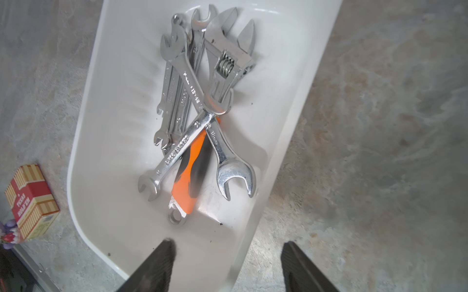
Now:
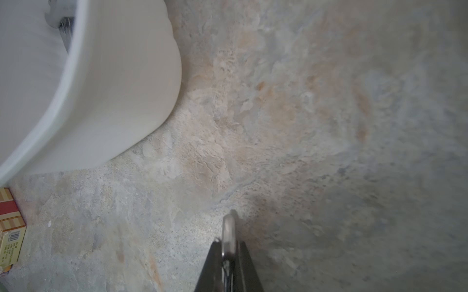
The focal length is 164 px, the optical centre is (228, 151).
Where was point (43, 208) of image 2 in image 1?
hidden
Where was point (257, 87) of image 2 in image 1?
[311, 234]
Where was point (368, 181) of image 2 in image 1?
out of view
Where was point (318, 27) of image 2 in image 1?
[364, 224]
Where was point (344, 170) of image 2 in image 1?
out of view
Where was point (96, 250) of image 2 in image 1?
hidden
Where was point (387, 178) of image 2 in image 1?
out of view
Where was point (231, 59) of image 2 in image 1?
[299, 204]
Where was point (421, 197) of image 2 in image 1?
out of view
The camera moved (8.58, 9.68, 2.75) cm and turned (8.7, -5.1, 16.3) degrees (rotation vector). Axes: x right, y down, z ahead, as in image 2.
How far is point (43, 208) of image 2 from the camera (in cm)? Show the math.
In image 1: hidden, so can't triangulate
Depth by eye ~ 21.6 cm
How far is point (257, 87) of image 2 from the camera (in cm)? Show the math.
In image 1: (311, 234)
Lens distortion: small, but non-square pixels can throw off triangulation
Depth by eye ~ 9.6 cm
